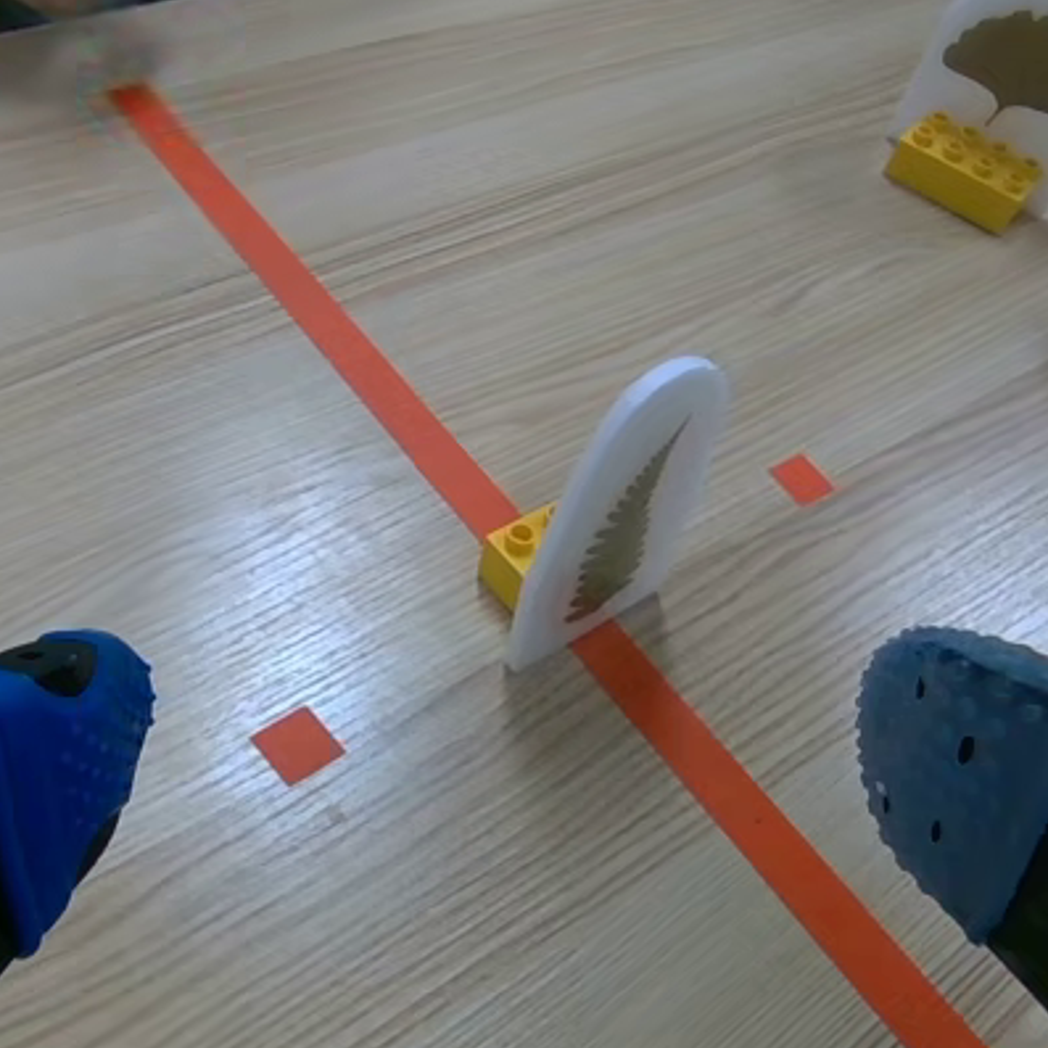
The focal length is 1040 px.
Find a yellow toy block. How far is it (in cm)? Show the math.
Position in the image: (980, 178)
Opposite edges: (903, 137), (1022, 201)
Size in the image = √((1022 - 903)² + (201 - 137)²) = 135 px
Real size ≈ 6.3 cm
Depth = focal length · real size / size in the image = 1040 · 6.3 / 135 = 48.5 cm
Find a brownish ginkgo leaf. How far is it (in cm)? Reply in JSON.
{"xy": [1038, 64], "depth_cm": 47.0}
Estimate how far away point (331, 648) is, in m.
0.320
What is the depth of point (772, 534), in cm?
37.0
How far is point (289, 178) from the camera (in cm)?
44.7
